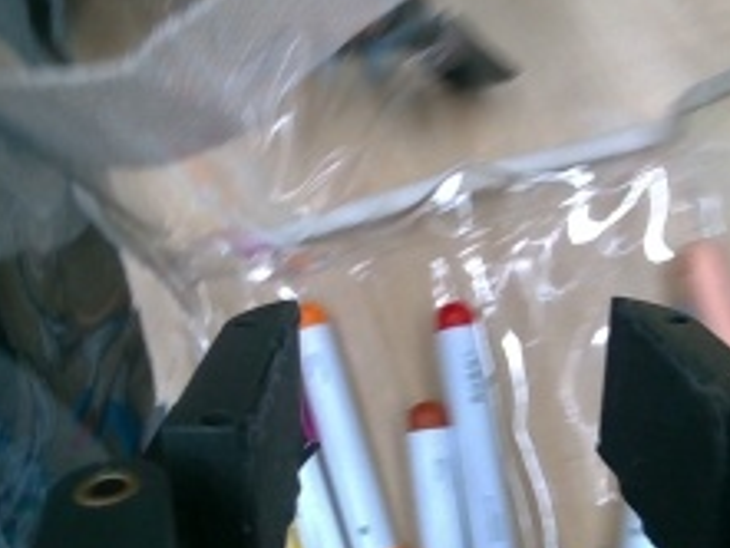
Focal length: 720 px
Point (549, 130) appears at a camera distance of 0.282 m.
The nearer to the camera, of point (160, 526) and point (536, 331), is point (160, 526).
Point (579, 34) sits 0.293 m from the camera.
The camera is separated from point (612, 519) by 0.242 m.
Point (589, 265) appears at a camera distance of 0.265 m.
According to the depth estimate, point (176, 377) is 0.262 m from the camera.
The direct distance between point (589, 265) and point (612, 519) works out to 0.091 m.
